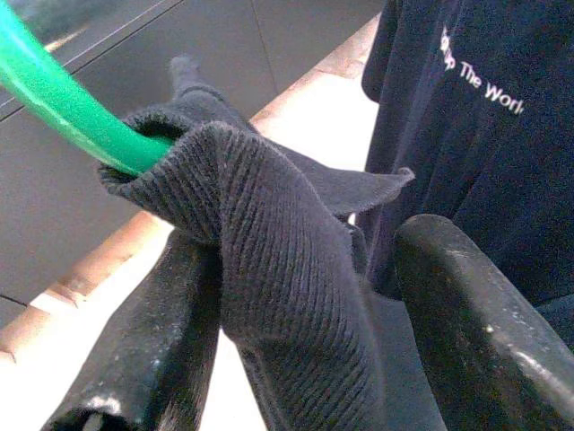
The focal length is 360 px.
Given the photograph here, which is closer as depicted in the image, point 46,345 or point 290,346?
point 290,346

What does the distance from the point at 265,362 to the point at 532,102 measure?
0.237 meters

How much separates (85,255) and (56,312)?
0.194 m

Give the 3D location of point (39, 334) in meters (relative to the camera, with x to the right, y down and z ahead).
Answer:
(-0.604, 0.285, 0.874)

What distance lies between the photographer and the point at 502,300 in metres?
0.062

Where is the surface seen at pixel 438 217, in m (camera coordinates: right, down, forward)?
(0.038, 0.000, 0.090)

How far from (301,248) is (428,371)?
4.0 cm

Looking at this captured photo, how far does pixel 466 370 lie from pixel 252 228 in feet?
0.149

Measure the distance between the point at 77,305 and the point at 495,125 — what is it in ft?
3.176

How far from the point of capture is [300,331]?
0.067m

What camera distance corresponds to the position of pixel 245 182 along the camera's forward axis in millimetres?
63

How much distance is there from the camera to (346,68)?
1.192 meters

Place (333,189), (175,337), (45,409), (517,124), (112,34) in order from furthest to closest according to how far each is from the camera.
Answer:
(45,409), (112,34), (517,124), (333,189), (175,337)

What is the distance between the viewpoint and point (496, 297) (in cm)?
6.2

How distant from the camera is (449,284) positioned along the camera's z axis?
7.0 cm

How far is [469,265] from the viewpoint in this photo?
7.0cm

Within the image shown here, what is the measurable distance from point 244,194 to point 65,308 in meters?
0.983

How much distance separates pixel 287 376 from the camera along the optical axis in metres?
0.071

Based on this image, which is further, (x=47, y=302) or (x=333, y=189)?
(x=47, y=302)

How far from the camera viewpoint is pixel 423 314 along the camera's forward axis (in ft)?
0.261

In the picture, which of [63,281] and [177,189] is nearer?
[177,189]

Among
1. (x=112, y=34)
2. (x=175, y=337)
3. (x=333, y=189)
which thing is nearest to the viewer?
(x=175, y=337)

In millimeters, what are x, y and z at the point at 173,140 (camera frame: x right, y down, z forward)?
(-22, -15, 69)
